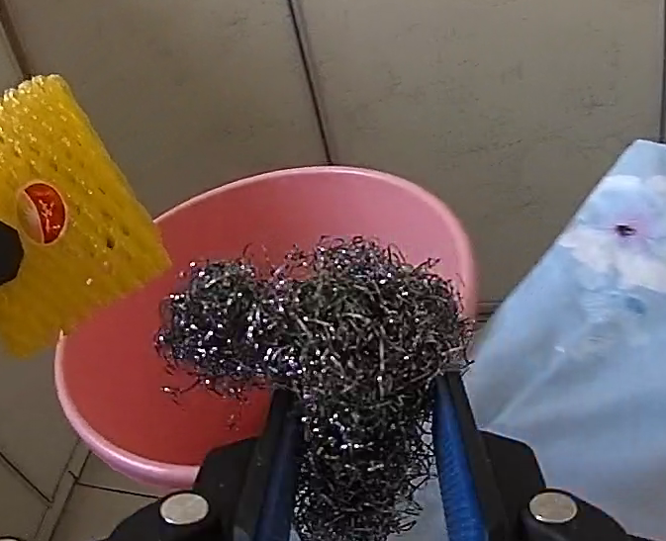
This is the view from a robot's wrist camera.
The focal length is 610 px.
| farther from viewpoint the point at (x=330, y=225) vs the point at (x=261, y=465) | the point at (x=330, y=225) |
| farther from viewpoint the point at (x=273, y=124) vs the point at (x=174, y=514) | the point at (x=273, y=124) |
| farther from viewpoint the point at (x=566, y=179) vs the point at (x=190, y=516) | the point at (x=566, y=179) |
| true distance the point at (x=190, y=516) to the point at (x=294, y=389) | 1.6 inches |
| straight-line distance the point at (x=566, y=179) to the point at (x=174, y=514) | 27.0 inches |
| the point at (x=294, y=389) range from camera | 4.5 inches |
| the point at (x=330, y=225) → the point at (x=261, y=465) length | 12.0 inches |
